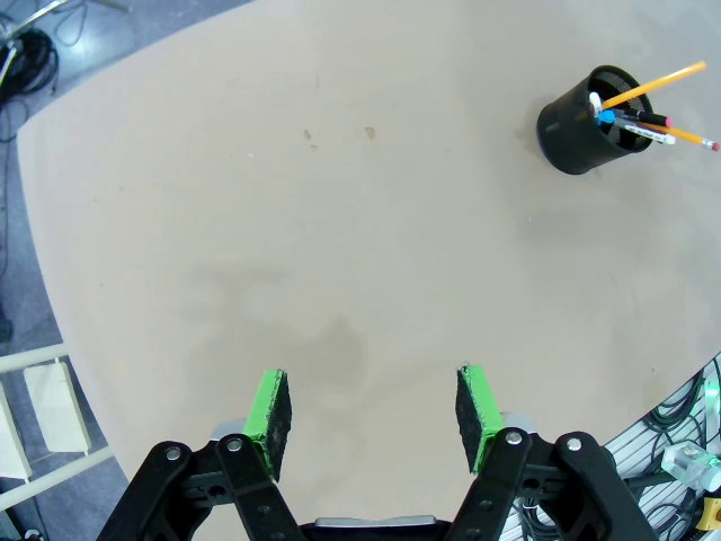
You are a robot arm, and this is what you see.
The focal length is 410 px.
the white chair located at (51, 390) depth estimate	1045 mm
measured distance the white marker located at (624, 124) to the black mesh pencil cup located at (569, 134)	54 mm
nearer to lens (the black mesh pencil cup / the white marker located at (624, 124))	the white marker
